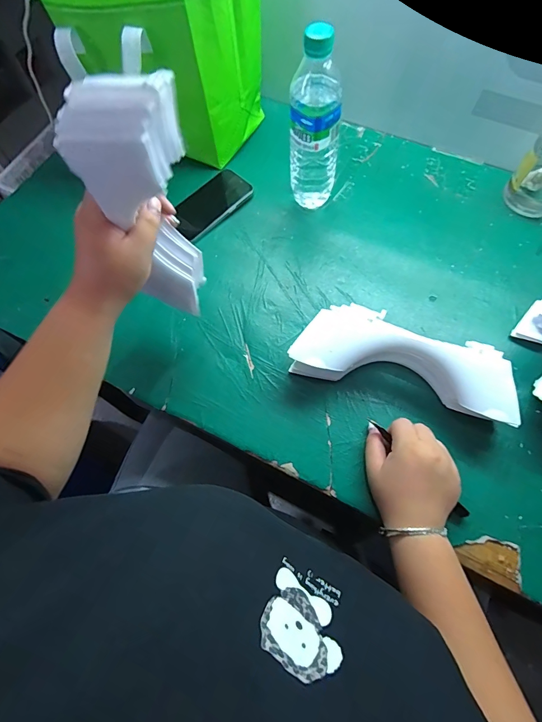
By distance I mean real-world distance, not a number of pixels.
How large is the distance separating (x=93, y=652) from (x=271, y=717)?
9.2cm

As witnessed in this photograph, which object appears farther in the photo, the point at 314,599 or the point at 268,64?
the point at 268,64

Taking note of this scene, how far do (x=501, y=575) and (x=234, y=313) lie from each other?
0.443 meters

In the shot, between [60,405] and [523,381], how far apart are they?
0.542m

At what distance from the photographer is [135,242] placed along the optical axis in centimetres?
32.9

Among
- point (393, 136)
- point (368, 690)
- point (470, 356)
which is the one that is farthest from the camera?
point (393, 136)

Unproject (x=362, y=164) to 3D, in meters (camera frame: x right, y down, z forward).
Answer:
(0.156, -0.335, 0.630)

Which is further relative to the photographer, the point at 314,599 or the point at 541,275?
the point at 541,275

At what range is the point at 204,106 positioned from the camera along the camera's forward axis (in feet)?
1.812

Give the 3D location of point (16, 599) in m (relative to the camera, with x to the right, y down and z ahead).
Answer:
(-0.122, 0.115, 0.178)

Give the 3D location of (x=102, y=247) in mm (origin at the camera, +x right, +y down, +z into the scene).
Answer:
(-142, -96, 313)

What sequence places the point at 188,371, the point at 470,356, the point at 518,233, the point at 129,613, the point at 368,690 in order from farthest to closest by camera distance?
1. the point at 518,233
2. the point at 188,371
3. the point at 470,356
4. the point at 368,690
5. the point at 129,613

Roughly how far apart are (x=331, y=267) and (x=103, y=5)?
0.423 meters

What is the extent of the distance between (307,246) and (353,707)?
1.703 feet

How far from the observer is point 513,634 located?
991 mm

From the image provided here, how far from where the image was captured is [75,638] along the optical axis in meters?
0.169

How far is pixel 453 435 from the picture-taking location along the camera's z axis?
0.452 metres

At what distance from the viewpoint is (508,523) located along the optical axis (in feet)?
1.368

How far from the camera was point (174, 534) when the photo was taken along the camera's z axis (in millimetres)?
245

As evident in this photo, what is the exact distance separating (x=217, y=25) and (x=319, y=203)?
26.4 cm

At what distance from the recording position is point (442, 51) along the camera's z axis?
572 mm

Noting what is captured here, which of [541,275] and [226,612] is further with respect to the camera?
[541,275]

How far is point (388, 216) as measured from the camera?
586 millimetres
